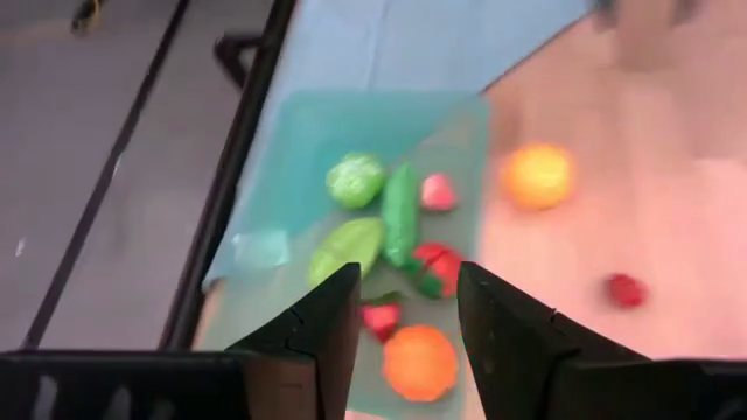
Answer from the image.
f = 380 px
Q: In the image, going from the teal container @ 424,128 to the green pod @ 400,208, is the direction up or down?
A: down
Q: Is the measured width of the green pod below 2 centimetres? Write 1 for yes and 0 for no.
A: 0
